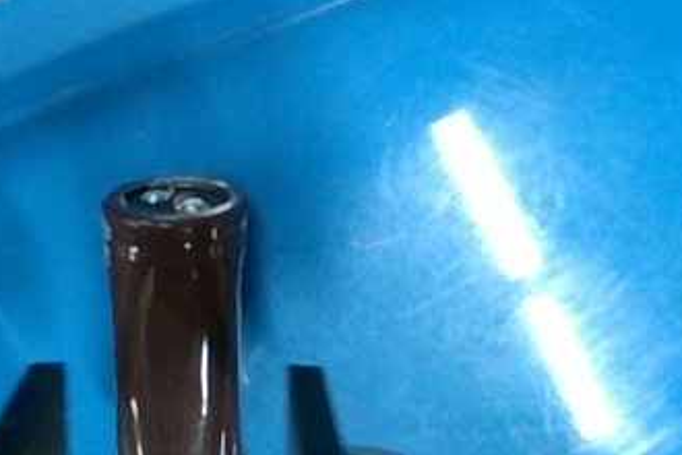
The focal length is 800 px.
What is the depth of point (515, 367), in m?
0.180
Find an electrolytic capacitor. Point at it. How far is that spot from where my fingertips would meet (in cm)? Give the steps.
Where the fingertips would meet: at (173, 438), depth ~ 16.4 cm
Electrolytic capacitor: at (172, 340), depth ~ 14.7 cm
Ahead = object depth - fingertip depth = 14.7 - 16.4 = -1.7 cm
Right of the fingertips ~ 0.1 cm
Down from the fingertips ~ -2.5 cm
Distance = sqrt(ahead**2 + right**2 + down**2) = sqrt((-1.7)**2 + 0.1**2 + (-2.5)**2) = 3.0 cm
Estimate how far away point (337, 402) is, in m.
0.184
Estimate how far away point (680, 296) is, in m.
0.174
